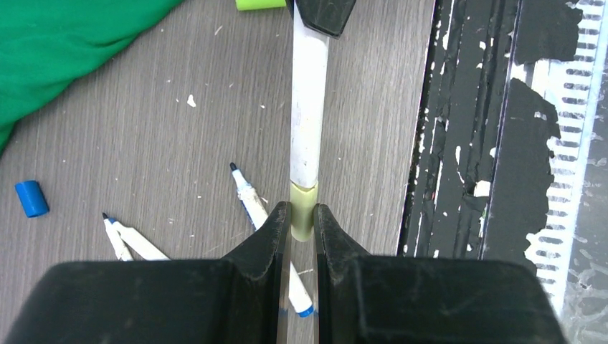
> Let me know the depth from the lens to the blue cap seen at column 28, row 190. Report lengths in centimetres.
Somewhere near 26.8 cm.
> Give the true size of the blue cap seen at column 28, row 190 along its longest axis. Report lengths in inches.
It's 1.3 in long.
